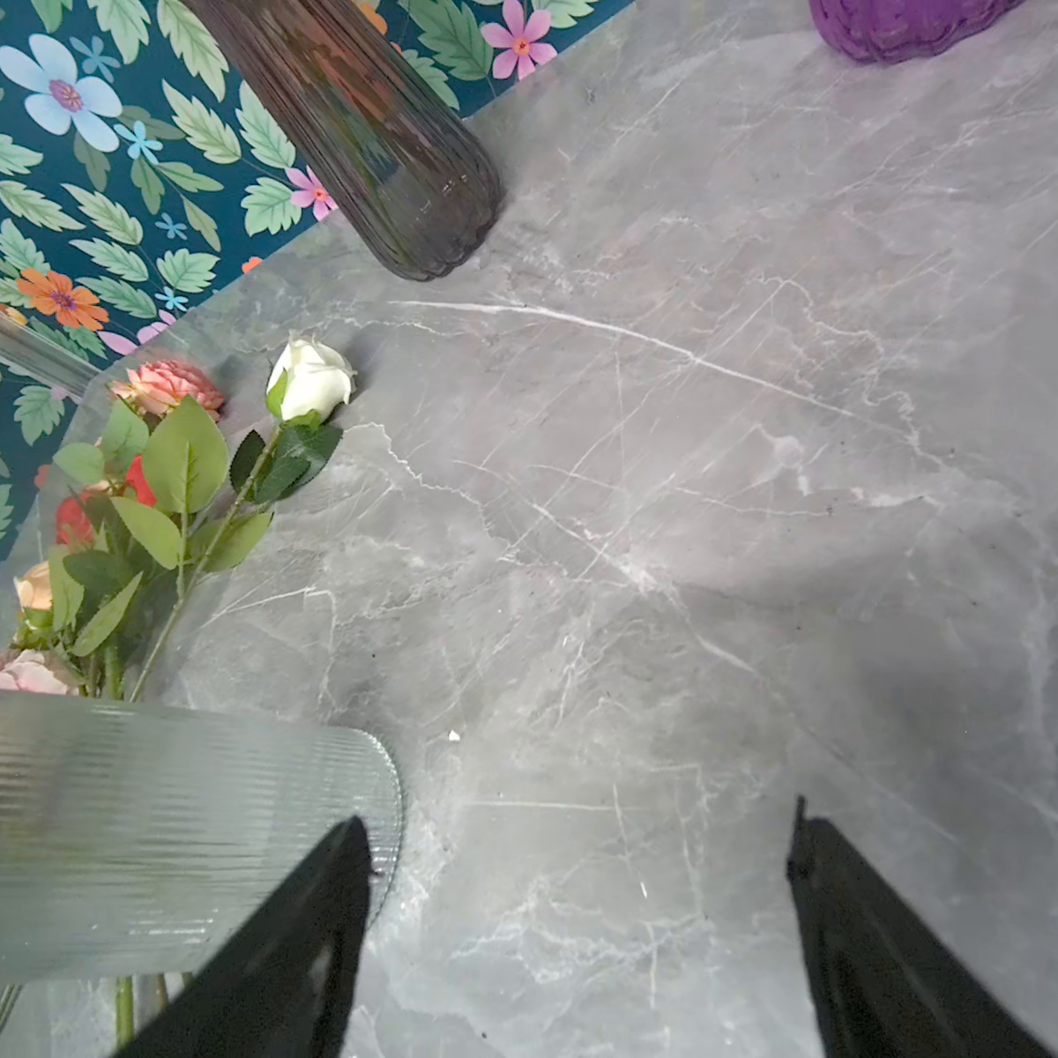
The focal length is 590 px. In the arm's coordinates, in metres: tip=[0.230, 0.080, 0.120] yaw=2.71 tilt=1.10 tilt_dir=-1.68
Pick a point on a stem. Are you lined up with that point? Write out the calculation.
Stem: pixel (187, 582)
Going straight down, the gripper lands at: (768, 867)
Gap right in the image ≈ -0.345 m
Gap up in the image ≈ 0.158 m
Image right, in the arm's axes = (cos(yaw), sin(yaw)) = (cos(2.71), sin(2.71)) = (-0.908, 0.418)
Image up, in the arm's axes = (-sin(yaw), cos(yaw)) = (-0.418, -0.908)
Move = gap right * image right + gap up * image up = -0.345 * (-0.908, 0.418) + 0.158 * (-0.418, -0.908) = (0.247, -0.288) m
Target = tip + move = (0.230, 0.080) + (0.247, -0.288) = (0.477, -0.208) m
Distance to move = sqrt(0.247^2 + (-0.288)^2) = 0.379 m
Lined up (within 0.02 m)? 0.379 >= 0.02, so no
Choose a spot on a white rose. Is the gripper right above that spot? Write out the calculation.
White rose: pixel (316, 376)
Going straight down, the gripper lands at: (768, 867)
Gap right in the image ≈ -0.233 m
Gap up in the image ≈ 0.262 m
Image right, in the arm's axes = (cos(yaw), sin(yaw)) = (cos(2.71), sin(2.71)) = (-0.908, 0.418)
Image up, in the arm's axes = (-sin(yaw), cos(yaw)) = (-0.418, -0.908)
Move = gap right * image right + gap up * image up = -0.233 * (-0.908, 0.418) + 0.262 * (-0.418, -0.908) = (0.102, -0.335) m
Target = tip + move = (0.230, 0.080) + (0.102, -0.335) = (0.332, -0.255) m
Distance to move = sqrt(0.102^2 + (-0.335)^2) = 0.350 m
Lined up (within 0.02 m)? 0.350 >= 0.02, so no
